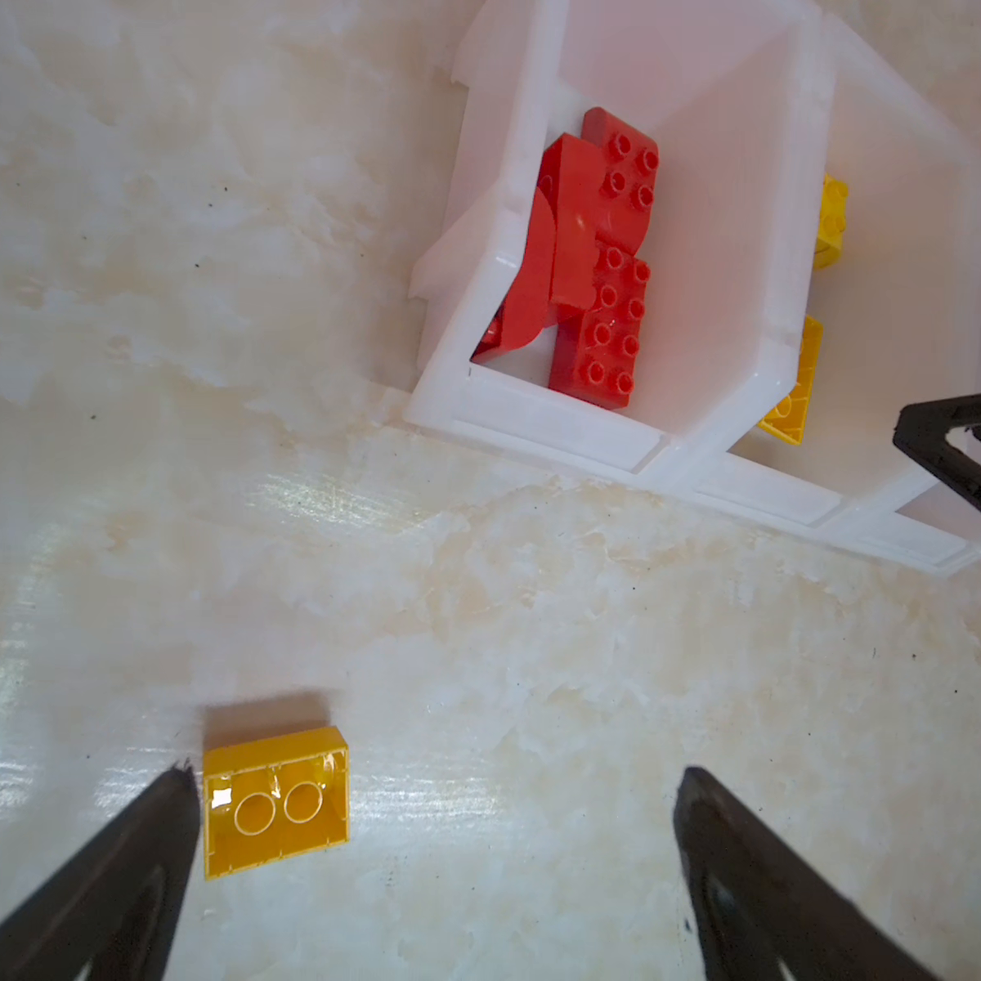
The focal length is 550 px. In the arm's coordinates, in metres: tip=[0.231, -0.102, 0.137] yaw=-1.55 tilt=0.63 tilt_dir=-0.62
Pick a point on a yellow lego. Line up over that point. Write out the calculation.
Yellow lego: pixel (275, 785)
Going straight down, the gripper lands at: (299, 630)
Error right in the picture ≈ -0.012 m
Error up in the picture ≈ -0.044 m
Picture right, in the arm's axes = (cos(yaw), sin(yaw)) = (cos(-1.55), sin(-1.55)) = (0.021, -1.000)
Picture up, in the arm's axes = (-sin(yaw), cos(yaw)) = (1.000, 0.021)
Move = error right × picture right + error up × picture up = -0.012 × (0.021, -1.000) + (-0.044) × (1.000, 0.021) = (-0.044, 0.011) m
Goal = tip + move = (0.231, -0.102) + (-0.044, 0.011) = (0.187, -0.091) m
Distance to move = √((-0.044)² + 0.011²) = 0.045 m
Lined up already (within 0.02 m)? 0.045 ≥ 0.02, so no
